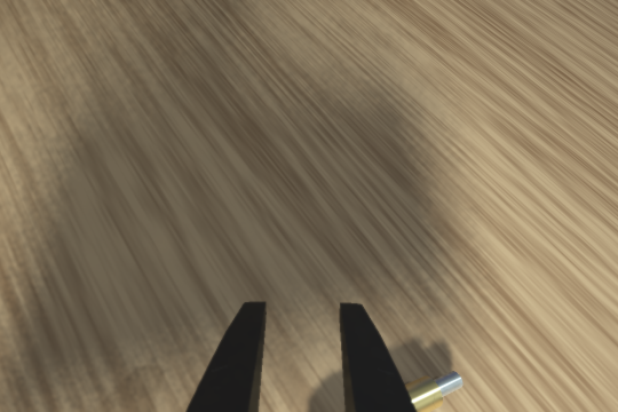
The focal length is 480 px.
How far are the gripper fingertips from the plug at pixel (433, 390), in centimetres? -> 5.9
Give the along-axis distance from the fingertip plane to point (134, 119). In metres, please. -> 0.105
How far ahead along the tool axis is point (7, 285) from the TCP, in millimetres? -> 28
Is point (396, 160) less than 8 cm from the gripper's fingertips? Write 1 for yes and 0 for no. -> 0
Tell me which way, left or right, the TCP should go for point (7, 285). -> left
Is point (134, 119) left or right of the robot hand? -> left
